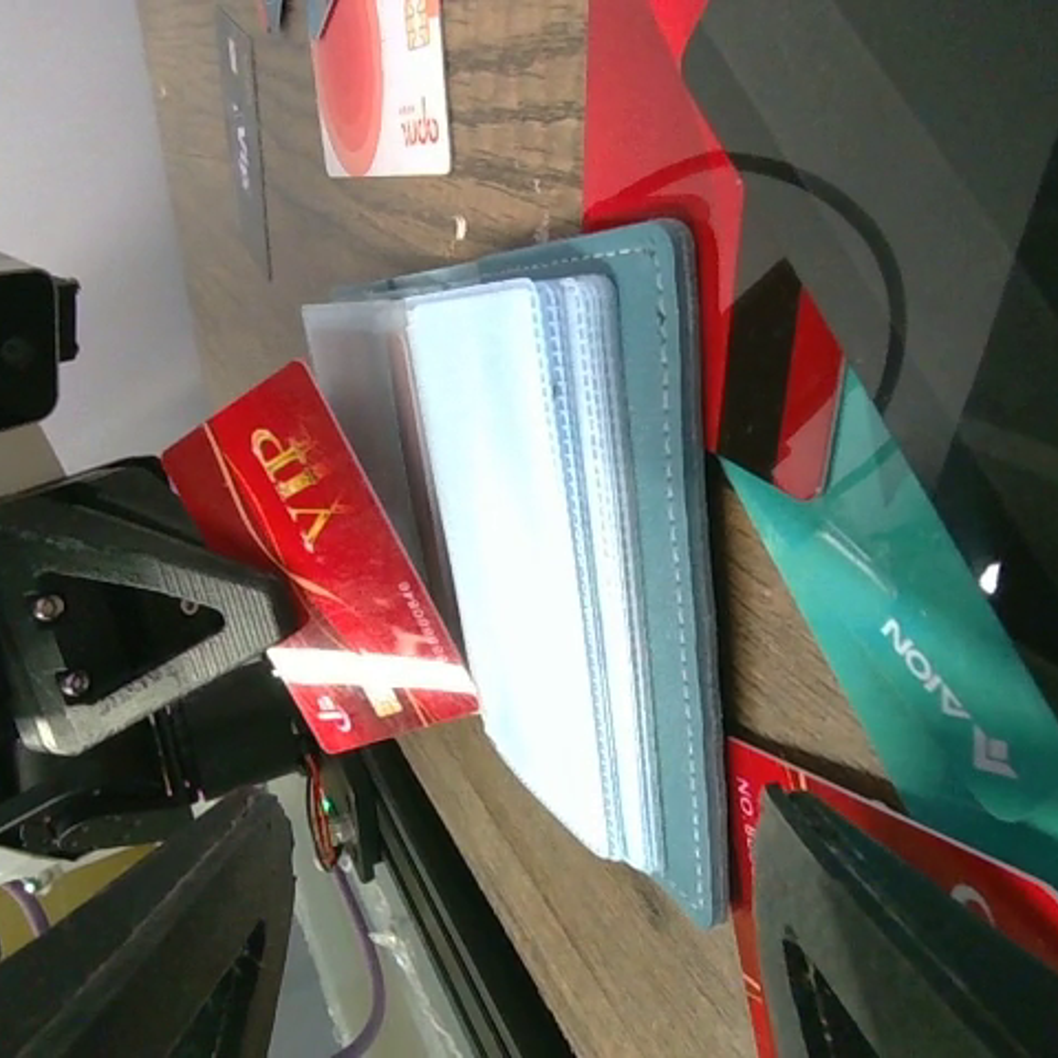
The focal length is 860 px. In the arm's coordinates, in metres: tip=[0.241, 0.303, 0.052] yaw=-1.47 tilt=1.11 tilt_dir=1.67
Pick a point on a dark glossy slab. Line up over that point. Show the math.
Dark glossy slab: at (999, 265)
Where the gripper would land: (802, 736)
Error right in the image ≈ 0.016 m
Error up in the image ≈ 0.062 m
Image right, in the arm's axes = (cos(yaw), sin(yaw)) = (cos(-1.47), sin(-1.47)) = (0.101, -0.995)
Image up, in the arm's axes = (-sin(yaw), cos(yaw)) = (0.995, 0.101)
Move = error right × image right + error up × image up = 0.016 × (0.101, -0.995) + 0.062 × (0.995, 0.101) = (0.063, -0.010) m
Target = tip + move = (0.241, 0.303) + (0.063, -0.010) = (0.304, 0.293) m
Length of the move = √(0.063² + (-0.010)²) = 0.064 m
Lined up already (within 0.02 m)? 0.064 ≥ 0.02, so no
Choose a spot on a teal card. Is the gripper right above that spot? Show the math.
Teal card: at (911, 662)
Where the gripper would land: (802, 736)
Error right in the image ≈ 0.014 m
Error up in the image ≈ 0.021 m
Image right, in the arm's axes = (cos(yaw), sin(yaw)) = (cos(-1.47), sin(-1.47)) = (0.101, -0.995)
Image up, in the arm's axes = (-sin(yaw), cos(yaw)) = (0.995, 0.101)
Move = error right × image right + error up × image up = 0.014 × (0.101, -0.995) + 0.021 × (0.995, 0.101) = (0.022, -0.012) m
Target = tip + move = (0.241, 0.303) + (0.022, -0.012) = (0.263, 0.291) m
Length of the move = √(0.022² + (-0.012)²) = 0.025 m
Lined up (within 0.02 m)? 0.025 ≥ 0.02, so no
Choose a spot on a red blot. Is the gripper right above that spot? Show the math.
Red blot: at (371, 78)
Where the gripper would land: (802, 736)
Error right in the image ≈ -0.144 m
Error up in the image ≈ 0.083 m
Image right, in the arm's axes = (cos(yaw), sin(yaw)) = (cos(-1.47), sin(-1.47)) = (0.101, -0.995)
Image up, in the arm's axes = (-sin(yaw), cos(yaw)) = (0.995, 0.101)
Move = error right × image right + error up × image up = -0.144 × (0.101, -0.995) + 0.083 × (0.995, 0.101) = (0.068, 0.152) m
Target = tip + move = (0.241, 0.303) + (0.068, 0.152) = (0.309, 0.455) m
Length of the move = √(0.068² + 0.152²) = 0.167 m
Lined up (within 0.02 m)? 0.167 ≥ 0.02, so no
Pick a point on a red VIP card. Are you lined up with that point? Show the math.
Red VIP card: at (327, 541)
Where the gripper would land: (802, 736)
Error right in the image ≈ -0.111 m
Error up in the image ≈ -0.012 m, after correcting for the viewing angle (in raw pixels, the point is above the landing spot)
Image right, in the arm's axes = (cos(yaw), sin(yaw)) = (cos(-1.47), sin(-1.47)) = (0.101, -0.995)
Image up, in the arm's axes = (-sin(yaw), cos(yaw)) = (0.995, 0.101)
Move = error right × image right + error up × image up = -0.111 × (0.101, -0.995) + (-0.012) × (0.995, 0.101) = (-0.023, 0.109) m
Target = tip + move = (0.241, 0.303) + (-0.023, 0.109) = (0.218, 0.412) m
Length of the move = √((-0.023)² + 0.109²) = 0.111 m
Lined up (within 0.02 m)? 0.111 ≥ 0.02, so no
